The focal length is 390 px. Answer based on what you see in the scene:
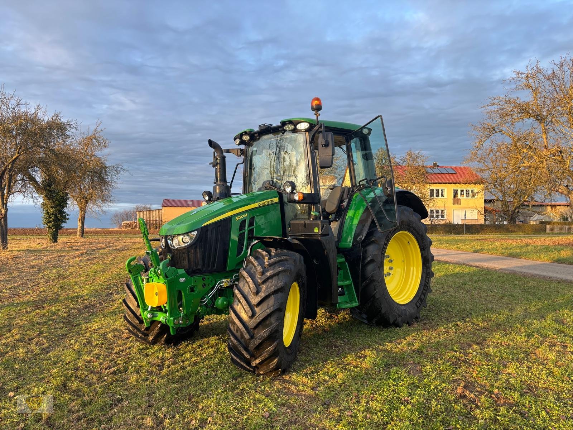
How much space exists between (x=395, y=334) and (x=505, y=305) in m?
2.76

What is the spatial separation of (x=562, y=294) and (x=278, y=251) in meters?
6.47

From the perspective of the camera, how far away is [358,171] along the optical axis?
529 cm

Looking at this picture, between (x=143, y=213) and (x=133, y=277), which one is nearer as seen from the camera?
(x=133, y=277)

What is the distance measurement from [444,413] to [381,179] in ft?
9.88

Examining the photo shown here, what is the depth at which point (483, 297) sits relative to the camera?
691 centimetres

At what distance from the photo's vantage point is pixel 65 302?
6.92 metres

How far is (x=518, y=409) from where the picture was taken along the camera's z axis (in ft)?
9.91

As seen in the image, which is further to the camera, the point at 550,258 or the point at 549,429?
the point at 550,258

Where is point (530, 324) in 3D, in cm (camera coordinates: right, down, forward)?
(325, 146, 516)

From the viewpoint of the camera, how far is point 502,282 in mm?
8492

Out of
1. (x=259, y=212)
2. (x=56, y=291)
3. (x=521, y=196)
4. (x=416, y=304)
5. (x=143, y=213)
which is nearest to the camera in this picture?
(x=259, y=212)

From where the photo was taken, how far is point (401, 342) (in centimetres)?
445

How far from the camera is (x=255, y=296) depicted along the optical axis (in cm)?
334

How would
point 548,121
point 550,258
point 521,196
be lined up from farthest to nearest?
point 521,196, point 548,121, point 550,258

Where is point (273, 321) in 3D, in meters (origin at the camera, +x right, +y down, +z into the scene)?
(-0.11, 0.91, 3.32)

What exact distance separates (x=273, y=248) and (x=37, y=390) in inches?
95.5

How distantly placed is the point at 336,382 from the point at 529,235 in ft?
103

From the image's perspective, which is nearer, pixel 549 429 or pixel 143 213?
pixel 549 429

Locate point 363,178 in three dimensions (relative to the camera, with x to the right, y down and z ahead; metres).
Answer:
(1.06, -0.50, 5.32)

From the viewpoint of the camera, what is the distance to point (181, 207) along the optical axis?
157 ft

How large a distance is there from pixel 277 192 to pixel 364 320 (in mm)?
2002

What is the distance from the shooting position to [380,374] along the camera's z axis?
3559mm
